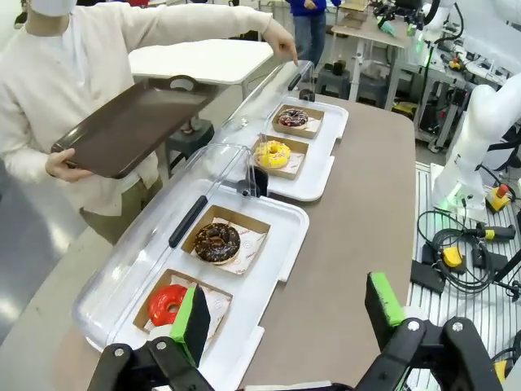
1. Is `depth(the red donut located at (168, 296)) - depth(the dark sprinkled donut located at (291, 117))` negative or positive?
negative
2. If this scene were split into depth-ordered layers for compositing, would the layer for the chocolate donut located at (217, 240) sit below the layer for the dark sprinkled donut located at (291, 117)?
no
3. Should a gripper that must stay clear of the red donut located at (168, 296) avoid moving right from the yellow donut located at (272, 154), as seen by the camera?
no
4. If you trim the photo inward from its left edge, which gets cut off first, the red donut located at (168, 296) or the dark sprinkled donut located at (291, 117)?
the red donut
